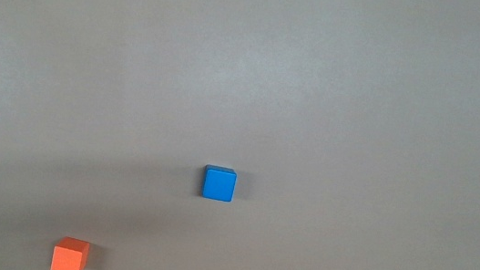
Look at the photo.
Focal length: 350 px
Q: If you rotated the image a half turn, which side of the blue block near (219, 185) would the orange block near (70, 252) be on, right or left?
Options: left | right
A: right
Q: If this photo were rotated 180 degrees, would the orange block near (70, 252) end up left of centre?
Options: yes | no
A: no
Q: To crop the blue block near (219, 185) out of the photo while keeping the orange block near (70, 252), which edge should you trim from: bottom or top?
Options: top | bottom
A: top
